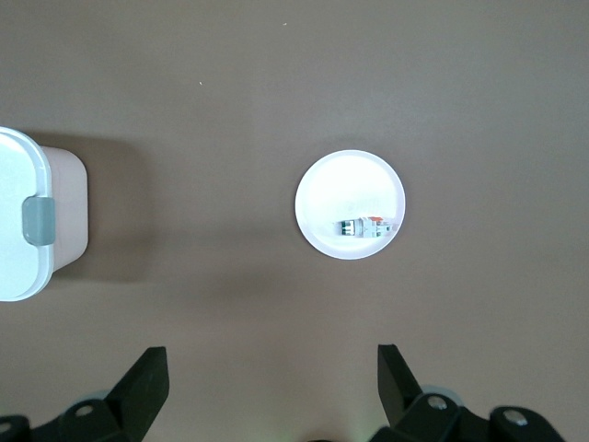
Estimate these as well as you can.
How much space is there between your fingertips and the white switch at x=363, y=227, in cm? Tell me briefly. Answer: From the fingertips, the distance to the white switch at x=363, y=227 comes to 44.1 centimeters.
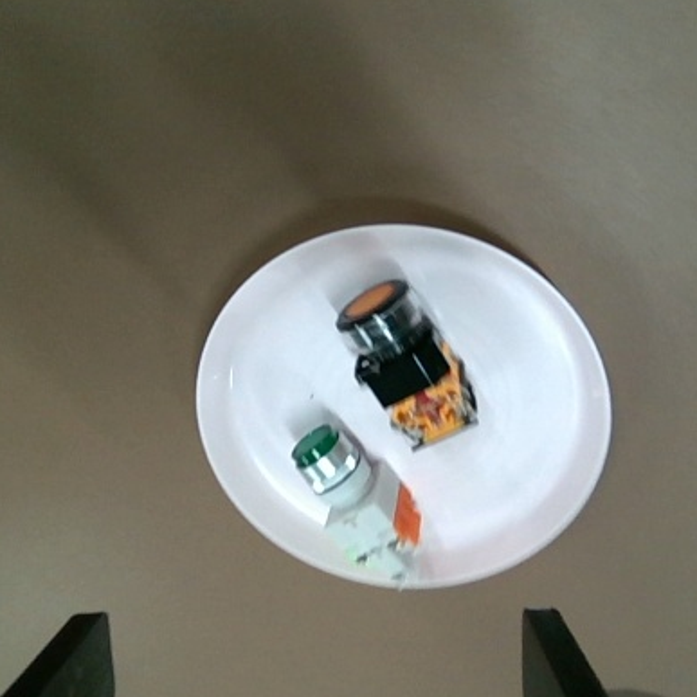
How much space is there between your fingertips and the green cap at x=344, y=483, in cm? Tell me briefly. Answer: From the fingertips, the distance to the green cap at x=344, y=483 comes to 15.2 centimeters.
